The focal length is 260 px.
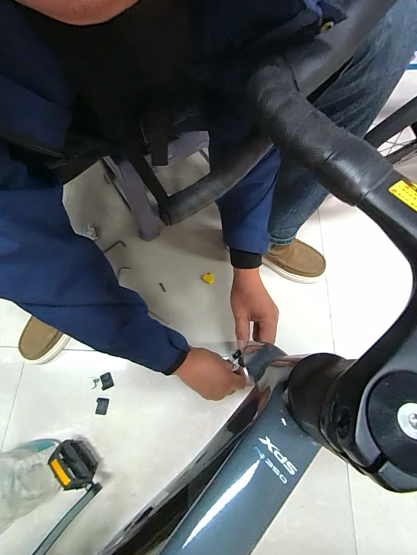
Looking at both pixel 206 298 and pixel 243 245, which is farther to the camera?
pixel 206 298

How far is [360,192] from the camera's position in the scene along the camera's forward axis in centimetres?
14.9

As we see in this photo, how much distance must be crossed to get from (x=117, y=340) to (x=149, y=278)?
37.3 cm

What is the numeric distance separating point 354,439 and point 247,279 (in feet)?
1.206

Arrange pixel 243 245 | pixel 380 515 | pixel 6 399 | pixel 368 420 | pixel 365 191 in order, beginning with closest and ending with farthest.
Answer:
pixel 368 420, pixel 365 191, pixel 243 245, pixel 380 515, pixel 6 399

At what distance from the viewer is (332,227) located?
73.7 centimetres

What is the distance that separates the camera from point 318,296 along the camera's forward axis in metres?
0.712

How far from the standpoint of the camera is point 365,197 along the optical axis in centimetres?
14.8

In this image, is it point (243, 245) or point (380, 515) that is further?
point (380, 515)

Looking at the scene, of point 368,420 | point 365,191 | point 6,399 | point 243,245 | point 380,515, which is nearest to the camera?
point 368,420

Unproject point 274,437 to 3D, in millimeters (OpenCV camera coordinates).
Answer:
(42, 102, 166)

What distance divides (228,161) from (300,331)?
0.556 m

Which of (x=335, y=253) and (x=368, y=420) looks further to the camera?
(x=335, y=253)

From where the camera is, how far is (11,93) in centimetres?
17.8

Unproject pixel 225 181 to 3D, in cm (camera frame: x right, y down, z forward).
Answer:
(1.9, -10.7, 29.1)

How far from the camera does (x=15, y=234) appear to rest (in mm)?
238

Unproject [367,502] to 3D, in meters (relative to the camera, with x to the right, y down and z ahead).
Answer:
(0.336, 0.475, 0.552)

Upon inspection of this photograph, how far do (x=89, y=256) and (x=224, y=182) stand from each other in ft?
0.631

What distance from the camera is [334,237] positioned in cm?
72.8

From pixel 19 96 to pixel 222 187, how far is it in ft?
0.608

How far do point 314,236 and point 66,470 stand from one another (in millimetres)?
793

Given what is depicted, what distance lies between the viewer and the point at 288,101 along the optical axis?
16.7 centimetres

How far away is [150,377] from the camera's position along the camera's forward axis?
0.643 metres
